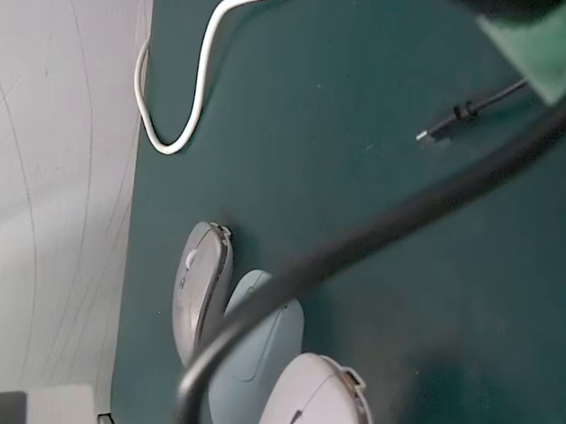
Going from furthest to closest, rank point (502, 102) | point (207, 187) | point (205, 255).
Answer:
point (207, 187)
point (205, 255)
point (502, 102)

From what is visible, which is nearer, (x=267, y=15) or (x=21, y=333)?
(x=267, y=15)

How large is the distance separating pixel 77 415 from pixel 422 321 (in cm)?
13.7

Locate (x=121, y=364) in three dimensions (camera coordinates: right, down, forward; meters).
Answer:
(-0.186, 0.165, 0.601)

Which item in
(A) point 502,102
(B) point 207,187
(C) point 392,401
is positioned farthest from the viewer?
(B) point 207,187

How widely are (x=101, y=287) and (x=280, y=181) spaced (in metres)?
0.408

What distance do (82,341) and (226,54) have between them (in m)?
0.407

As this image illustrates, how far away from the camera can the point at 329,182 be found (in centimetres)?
28.9

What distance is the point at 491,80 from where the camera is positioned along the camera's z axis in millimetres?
206

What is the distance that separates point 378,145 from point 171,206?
28.6 cm

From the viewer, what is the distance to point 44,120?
0.607 metres

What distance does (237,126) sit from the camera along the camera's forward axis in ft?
1.303

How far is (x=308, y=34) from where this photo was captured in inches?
12.73

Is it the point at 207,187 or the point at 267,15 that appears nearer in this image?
the point at 267,15

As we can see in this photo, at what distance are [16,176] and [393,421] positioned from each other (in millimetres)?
528

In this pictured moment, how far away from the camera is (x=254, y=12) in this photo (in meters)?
0.390

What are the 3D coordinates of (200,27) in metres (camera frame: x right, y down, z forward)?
(-0.076, -0.157, 0.483)

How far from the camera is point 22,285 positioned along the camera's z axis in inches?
24.14

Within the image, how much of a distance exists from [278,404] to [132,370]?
390mm

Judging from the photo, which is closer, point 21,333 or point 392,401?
point 392,401

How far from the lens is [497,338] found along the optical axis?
0.190 meters

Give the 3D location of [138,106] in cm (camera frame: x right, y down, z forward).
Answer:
(-16.6, -11.4, 60.7)

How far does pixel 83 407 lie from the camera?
15.4 cm
